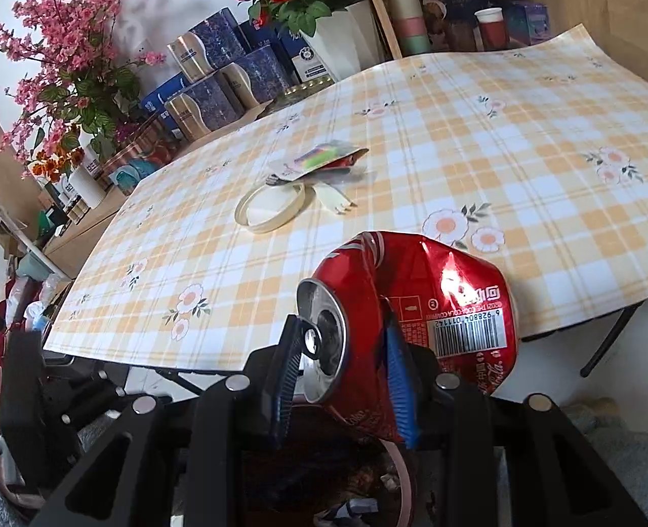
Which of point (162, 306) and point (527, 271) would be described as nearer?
point (527, 271)

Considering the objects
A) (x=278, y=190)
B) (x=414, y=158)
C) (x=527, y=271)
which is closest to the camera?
(x=527, y=271)

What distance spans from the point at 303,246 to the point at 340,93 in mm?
405

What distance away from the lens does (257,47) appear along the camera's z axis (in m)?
0.732

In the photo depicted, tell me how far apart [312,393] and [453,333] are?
72 mm

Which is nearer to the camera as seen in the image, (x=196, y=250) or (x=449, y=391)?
(x=449, y=391)

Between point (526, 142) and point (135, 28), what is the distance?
4.188 ft

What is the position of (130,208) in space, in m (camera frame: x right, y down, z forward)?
(-0.476, -0.127, 0.651)

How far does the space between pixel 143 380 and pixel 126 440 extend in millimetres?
1172

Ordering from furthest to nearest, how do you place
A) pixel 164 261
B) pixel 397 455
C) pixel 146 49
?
pixel 146 49 → pixel 164 261 → pixel 397 455

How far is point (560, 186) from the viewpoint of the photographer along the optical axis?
0.214 meters

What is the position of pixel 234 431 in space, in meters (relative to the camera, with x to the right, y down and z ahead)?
(-0.021, 0.039, 0.063)

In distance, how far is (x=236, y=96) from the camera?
820mm

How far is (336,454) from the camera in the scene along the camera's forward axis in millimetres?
438

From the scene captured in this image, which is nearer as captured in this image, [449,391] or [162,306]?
[449,391]

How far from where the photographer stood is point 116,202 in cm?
93.3

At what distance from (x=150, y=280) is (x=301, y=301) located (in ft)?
1.116

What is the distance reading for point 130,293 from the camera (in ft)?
1.274

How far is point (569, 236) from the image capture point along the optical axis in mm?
184

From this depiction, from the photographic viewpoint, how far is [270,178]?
1.186ft

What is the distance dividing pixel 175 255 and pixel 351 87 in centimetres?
45.9

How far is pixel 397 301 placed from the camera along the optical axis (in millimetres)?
139

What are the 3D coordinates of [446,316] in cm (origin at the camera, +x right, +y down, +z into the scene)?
(5.7, 2.5, 13.7)
